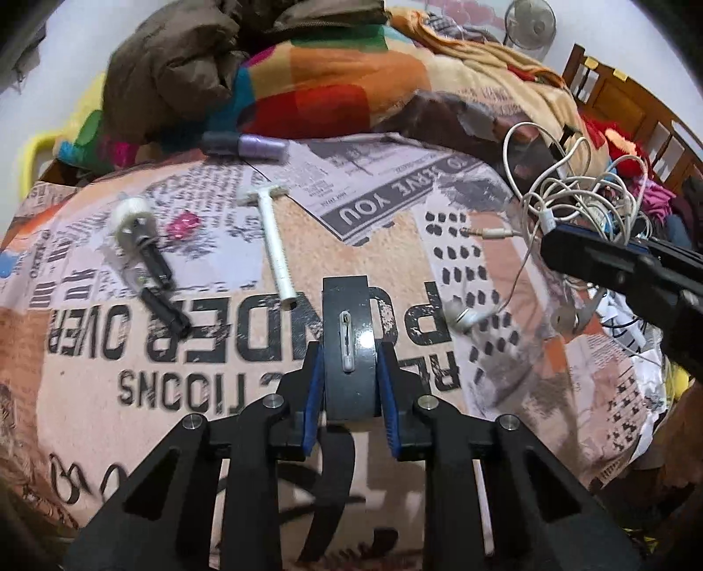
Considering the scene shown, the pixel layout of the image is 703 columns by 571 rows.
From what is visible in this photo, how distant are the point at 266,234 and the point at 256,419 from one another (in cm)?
12.0

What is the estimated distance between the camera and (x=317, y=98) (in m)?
0.284

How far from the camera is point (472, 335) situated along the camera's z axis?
0.153m

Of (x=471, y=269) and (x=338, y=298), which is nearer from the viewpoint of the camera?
(x=338, y=298)

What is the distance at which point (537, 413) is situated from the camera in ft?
0.418

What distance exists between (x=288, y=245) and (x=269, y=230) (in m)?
0.018

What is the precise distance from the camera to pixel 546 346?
152 mm

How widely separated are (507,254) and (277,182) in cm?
19.6

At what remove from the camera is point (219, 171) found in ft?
0.694

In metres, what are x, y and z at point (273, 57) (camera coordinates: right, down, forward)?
(-0.101, -0.293, 0.246)

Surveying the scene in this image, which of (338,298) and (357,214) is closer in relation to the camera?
(338,298)

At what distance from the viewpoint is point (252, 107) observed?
0.281 meters

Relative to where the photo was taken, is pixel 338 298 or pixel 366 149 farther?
pixel 366 149

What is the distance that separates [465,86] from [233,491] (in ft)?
1.535

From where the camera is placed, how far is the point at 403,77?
0.918 feet

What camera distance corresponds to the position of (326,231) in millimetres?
183

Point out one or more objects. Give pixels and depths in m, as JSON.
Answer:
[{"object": "black clip", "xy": [349, 316], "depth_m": 0.130}, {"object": "bed", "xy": [132, 352], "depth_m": 0.125}]

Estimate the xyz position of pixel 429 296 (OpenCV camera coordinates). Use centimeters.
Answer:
(4.8, 0.8, 16.4)
